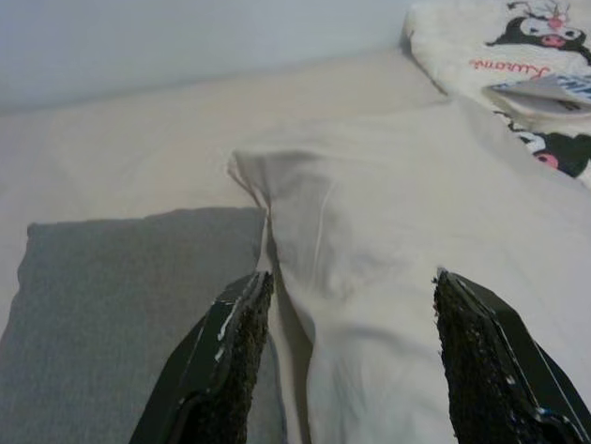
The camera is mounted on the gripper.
What's the depth to the grey cushion at (109, 298)? -> Approx. 33.8 centimetres
Of the surface at (265, 419) and the surface at (269, 40), which sits deeper in the scene? -> The surface at (269, 40)
is the pillow at (389, 223) nearer to camera compared to the surface at (568, 138)
(yes/no) -> Yes
The surface at (132, 379): less than 10 centimetres from camera? (yes/no) -> No
At what distance from the camera does the surface at (240, 50) appear? -> Approx. 83.9 centimetres
